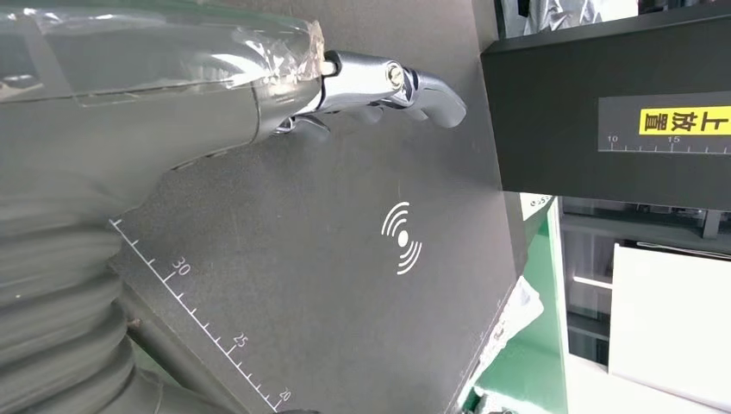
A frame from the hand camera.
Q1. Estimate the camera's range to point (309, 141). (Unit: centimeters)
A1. I'd say 19.2 cm.

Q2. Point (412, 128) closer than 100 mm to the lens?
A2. no

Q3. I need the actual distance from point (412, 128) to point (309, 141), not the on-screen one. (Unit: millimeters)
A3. About 86 mm apart.

